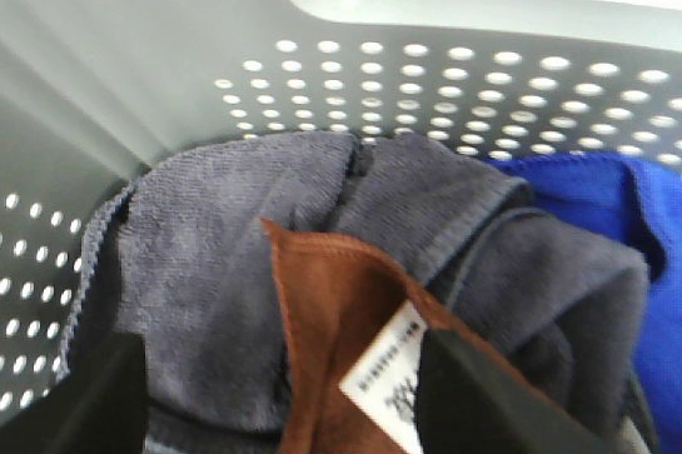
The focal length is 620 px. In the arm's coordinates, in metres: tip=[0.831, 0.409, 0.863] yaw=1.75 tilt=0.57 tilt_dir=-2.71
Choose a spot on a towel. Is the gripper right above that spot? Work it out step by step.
Towel: at (319, 318)
Spot straight below the gripper: (292, 369)
Gap right in the image ≈ 0.006 m
Gap up in the image ≈ 0.012 m
Image right, in the arm's axes = (cos(yaw), sin(yaw)) = (cos(1.75), sin(1.75)) = (-0.178, 0.984)
Image up, in the arm's axes = (-sin(yaw), cos(yaw)) = (-0.984, -0.178)
Move = gap right × image right + gap up × image up = 0.006 × (-0.178, 0.984) + 0.012 × (-0.984, -0.178) = (-0.013, 0.004) m
Target = tip + move = (0.831, 0.409) + (-0.013, 0.004) = (0.818, 0.413) m
Length of the move = √((-0.013)² + 0.004²) = 0.014 m
Lined up (within 0.02 m)? 0.014 < 0.02, so yes
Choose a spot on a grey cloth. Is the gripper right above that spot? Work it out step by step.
Grey cloth: at (208, 255)
Spot straight below the gripper: (292, 369)
Gap right in the image ≈ -0.029 m
Gap up in the image ≈ 0.031 m
Image right, in the arm's axes = (cos(yaw), sin(yaw)) = (cos(1.75), sin(1.75)) = (-0.178, 0.984)
Image up, in the arm's axes = (-sin(yaw), cos(yaw)) = (-0.984, -0.178)
Move = gap right × image right + gap up × image up = -0.029 × (-0.178, 0.984) + 0.031 × (-0.984, -0.178) = (-0.025, -0.034) m
Target = tip + move = (0.831, 0.409) + (-0.025, -0.034) = (0.806, 0.375) m
Length of the move = √((-0.025)² + (-0.034)²) = 0.042 m
Lined up (within 0.02 m)? 0.042 ≥ 0.02, so no
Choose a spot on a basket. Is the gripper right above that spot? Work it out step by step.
Basket: at (70, 66)
Spot straight below the gripper: (292, 369)
Gap right in the image ≈ -0.051 m
Gap up in the image ≈ 0.069 m
Image right, in the arm's axes = (cos(yaw), sin(yaw)) = (cos(1.75), sin(1.75)) = (-0.178, 0.984)
Image up, in the arm's axes = (-sin(yaw), cos(yaw)) = (-0.984, -0.178)
Move = gap right × image right + gap up × image up = -0.051 × (-0.178, 0.984) + 0.069 × (-0.984, -0.178) = (-0.059, -0.062) m
Target = tip + move = (0.831, 0.409) + (-0.059, -0.062) = (0.772, 0.347) m
Length of the move = √((-0.059)² + (-0.062)²) = 0.086 m
Lined up (within 0.02 m)? 0.086 ≥ 0.02, so no
